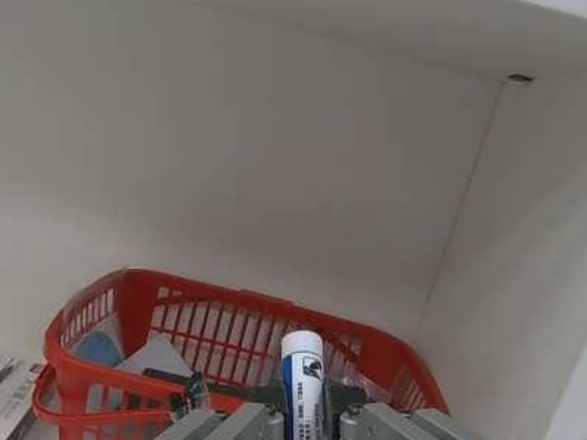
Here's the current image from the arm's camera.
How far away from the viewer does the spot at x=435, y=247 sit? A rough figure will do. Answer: 47 centimeters.
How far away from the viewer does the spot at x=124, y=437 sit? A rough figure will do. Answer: 31 centimeters.
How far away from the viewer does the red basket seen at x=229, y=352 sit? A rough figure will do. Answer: 48 centimeters.
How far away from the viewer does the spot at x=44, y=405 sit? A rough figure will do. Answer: 34 centimeters.
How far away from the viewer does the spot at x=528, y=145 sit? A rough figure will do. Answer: 36 centimeters.
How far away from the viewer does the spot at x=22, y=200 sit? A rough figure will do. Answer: 48 centimeters.
